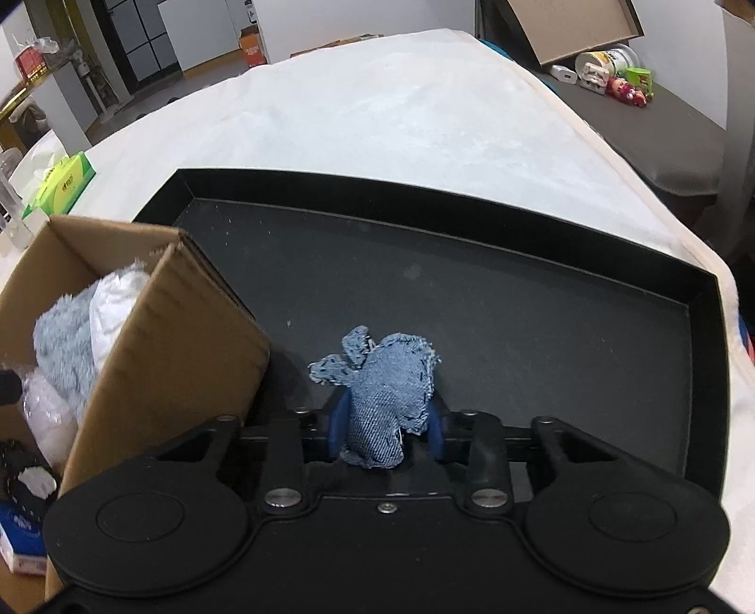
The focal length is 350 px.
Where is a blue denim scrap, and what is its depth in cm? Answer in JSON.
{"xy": [383, 396], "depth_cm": 12.6}
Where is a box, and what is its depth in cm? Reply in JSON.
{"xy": [174, 350], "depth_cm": 10.5}
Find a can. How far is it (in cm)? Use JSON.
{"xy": [612, 71], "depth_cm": 41.0}
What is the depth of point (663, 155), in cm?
31.2
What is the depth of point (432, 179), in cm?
25.9
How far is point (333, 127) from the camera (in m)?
0.322
